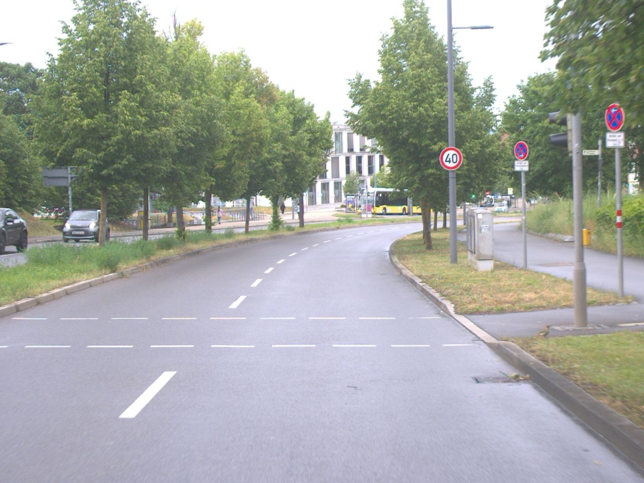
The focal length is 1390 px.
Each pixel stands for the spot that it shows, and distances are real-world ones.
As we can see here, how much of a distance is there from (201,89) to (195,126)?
283 inches

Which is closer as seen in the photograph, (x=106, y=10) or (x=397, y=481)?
(x=397, y=481)

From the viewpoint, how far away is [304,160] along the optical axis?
72.2m

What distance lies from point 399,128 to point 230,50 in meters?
13.3

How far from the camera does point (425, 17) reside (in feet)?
148

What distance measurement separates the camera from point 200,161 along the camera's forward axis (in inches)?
1814

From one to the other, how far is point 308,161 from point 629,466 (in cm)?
6404

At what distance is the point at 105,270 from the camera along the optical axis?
31478 millimetres

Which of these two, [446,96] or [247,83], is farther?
[247,83]

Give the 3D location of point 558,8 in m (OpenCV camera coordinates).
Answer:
(1.79, -1.75, 10.45)

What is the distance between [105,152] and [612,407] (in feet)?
91.4

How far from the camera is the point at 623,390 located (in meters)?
11.3

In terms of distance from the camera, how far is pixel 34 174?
7074cm

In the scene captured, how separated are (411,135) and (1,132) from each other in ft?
106

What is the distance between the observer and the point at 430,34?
4517 centimetres

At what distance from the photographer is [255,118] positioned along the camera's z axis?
52487 mm

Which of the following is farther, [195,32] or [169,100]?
[195,32]

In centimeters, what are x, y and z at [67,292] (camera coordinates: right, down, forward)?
(-448, 89, 2453)

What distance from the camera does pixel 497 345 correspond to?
16.0 meters

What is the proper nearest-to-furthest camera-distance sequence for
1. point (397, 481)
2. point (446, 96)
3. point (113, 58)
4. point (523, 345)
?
point (397, 481) < point (523, 345) < point (113, 58) < point (446, 96)

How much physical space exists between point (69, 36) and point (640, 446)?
32.8 meters

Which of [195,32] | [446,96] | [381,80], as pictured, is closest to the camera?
[446,96]

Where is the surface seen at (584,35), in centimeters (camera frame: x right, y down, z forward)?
(190, -148, 1001)
